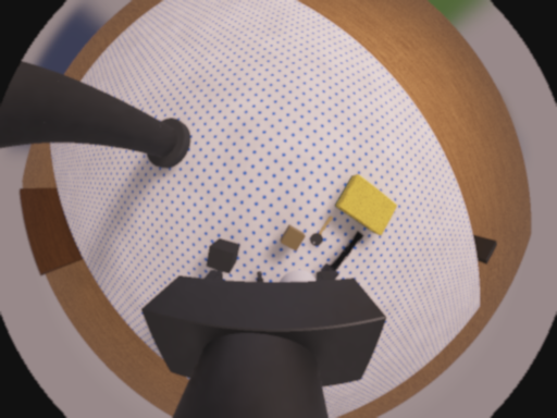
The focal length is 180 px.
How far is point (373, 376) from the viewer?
0.33 meters

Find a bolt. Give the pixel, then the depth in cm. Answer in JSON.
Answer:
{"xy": [343, 255], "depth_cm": 27.5}

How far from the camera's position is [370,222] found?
10.40 inches

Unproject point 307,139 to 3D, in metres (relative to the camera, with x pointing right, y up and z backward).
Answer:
(0.046, 0.110, -0.279)

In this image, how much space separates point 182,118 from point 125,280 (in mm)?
375

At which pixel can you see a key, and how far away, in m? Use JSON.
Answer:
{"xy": [319, 235], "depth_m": 0.288}

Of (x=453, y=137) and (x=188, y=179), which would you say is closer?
(x=188, y=179)

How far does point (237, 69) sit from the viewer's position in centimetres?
26.6

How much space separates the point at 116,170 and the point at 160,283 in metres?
0.26

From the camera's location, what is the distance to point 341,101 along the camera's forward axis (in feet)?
0.89

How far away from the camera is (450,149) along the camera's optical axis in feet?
3.73

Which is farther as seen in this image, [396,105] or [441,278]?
[441,278]

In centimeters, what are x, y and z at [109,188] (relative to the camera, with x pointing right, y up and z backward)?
(-37.2, 4.4, -28.3)

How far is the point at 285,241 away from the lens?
264 millimetres

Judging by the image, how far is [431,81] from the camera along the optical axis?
1.08m

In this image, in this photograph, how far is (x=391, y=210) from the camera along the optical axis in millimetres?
263

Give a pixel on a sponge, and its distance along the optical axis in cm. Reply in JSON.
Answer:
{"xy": [366, 205], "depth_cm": 26.2}

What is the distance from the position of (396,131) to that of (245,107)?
0.914ft

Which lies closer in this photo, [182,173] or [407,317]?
[182,173]

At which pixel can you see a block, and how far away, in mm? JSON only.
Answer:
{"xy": [293, 237], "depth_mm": 264}

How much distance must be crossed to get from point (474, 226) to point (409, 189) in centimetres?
215.4
